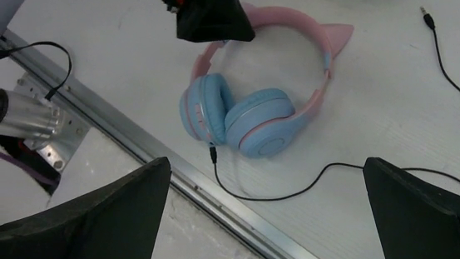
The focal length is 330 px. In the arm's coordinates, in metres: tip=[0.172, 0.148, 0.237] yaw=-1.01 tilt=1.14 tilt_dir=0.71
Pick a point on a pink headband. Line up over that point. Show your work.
Pink headband: at (331, 37)
Spot straight below the gripper: (335, 188)
Offset right in the image ≈ 0.008 m
Offset up in the image ≈ 0.192 m
Image right, in the arm's axes = (cos(yaw), sin(yaw)) = (cos(-1.01), sin(-1.01)) = (0.532, -0.847)
Image up, in the arm's axes = (-sin(yaw), cos(yaw)) = (0.847, 0.532)
Move = offset right × image right + offset up × image up = 0.008 × (0.532, -0.847) + 0.192 × (0.847, 0.532) = (0.167, 0.095) m
Target = tip + move = (0.172, 0.148) + (0.167, 0.095) = (0.339, 0.243) m
Length of the move = √(0.167² + 0.095²) = 0.192 m
Lined up before moving (within 0.02 m)? 0.192 ≥ 0.02, so no
